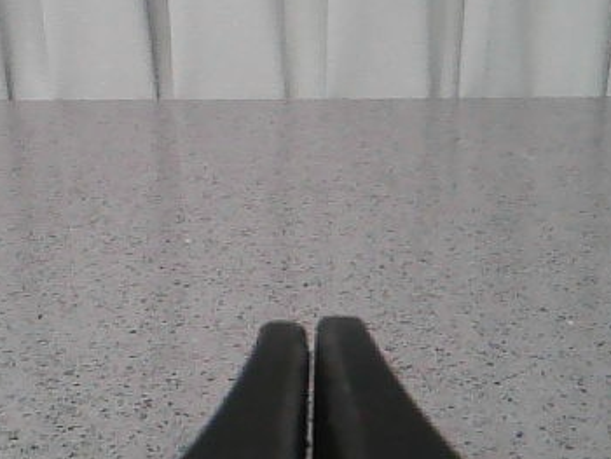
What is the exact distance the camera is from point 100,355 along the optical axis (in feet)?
1.23

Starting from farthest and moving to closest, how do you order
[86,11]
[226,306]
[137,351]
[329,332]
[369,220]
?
[86,11]
[369,220]
[226,306]
[137,351]
[329,332]

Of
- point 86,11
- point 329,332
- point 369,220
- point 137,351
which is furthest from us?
point 86,11

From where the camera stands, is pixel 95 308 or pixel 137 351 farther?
pixel 95 308

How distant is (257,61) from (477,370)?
461mm

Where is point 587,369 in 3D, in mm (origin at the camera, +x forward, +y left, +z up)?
(360, -116, -57)

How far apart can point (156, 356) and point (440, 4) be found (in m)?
0.48

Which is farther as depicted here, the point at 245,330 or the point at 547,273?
the point at 547,273

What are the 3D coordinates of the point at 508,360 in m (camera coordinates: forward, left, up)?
(0.367, -0.085, -0.055)

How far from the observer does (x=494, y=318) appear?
0.40 m

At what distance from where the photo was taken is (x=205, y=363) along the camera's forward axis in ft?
1.21

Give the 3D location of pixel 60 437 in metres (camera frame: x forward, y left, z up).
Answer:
(0.325, 0.090, -0.076)

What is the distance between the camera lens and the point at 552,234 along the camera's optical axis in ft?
1.59

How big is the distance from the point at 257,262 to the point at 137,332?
0.284 ft

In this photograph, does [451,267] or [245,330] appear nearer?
[245,330]

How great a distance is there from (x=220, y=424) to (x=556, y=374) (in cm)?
29.1

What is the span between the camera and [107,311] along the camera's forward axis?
412mm

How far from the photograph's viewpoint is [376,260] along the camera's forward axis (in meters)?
0.46

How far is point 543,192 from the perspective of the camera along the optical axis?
0.55 m

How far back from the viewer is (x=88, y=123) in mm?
700

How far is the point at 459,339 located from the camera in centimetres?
38.3

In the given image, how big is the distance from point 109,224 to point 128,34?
0.29 metres

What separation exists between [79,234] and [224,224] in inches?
3.25
